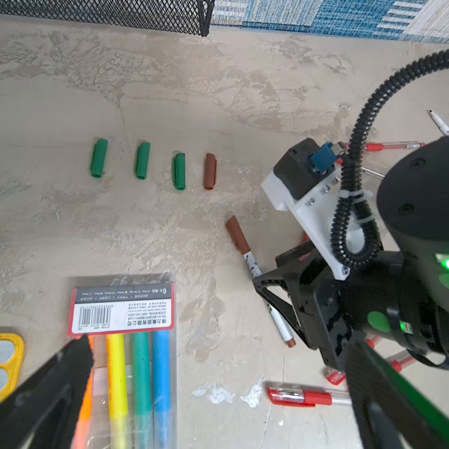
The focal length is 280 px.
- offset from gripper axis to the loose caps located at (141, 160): 9 cm left / 2 cm down
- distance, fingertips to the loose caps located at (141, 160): 26 cm
